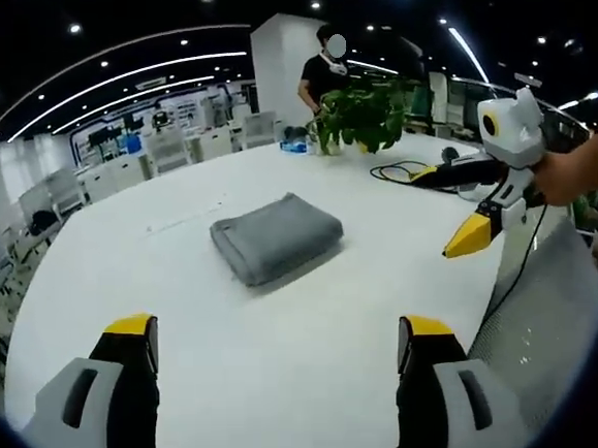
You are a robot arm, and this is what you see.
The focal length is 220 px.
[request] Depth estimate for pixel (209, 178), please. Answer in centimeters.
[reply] Approximately 77.0 centimeters.
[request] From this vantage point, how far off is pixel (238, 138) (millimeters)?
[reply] Estimated at 2732 millimeters.
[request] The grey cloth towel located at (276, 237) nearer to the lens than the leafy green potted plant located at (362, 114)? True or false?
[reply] True.
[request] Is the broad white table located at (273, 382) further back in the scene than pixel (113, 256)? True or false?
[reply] False.
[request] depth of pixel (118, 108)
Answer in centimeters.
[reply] Depth: 360.6 centimeters.
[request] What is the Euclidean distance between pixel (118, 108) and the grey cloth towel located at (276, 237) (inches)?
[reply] Roughly 252.2 inches in a straight line.
